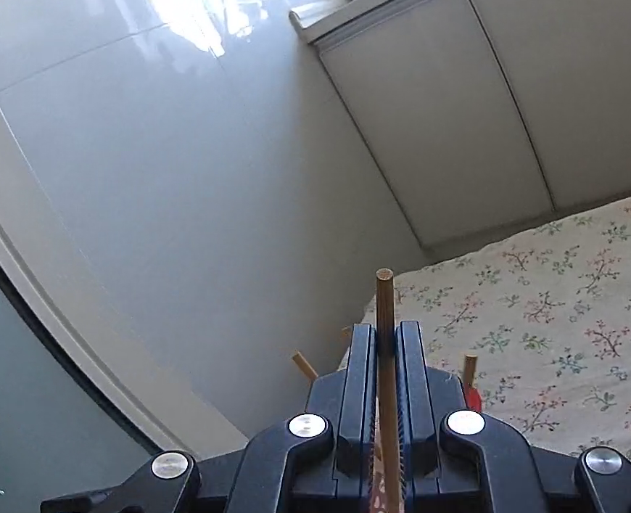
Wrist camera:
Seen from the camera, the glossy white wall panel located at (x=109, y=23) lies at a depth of 576 mm.
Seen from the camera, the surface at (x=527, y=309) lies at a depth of 525 mm.
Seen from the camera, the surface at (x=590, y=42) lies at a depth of 758 mm.
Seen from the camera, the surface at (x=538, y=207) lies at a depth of 1052 mm.
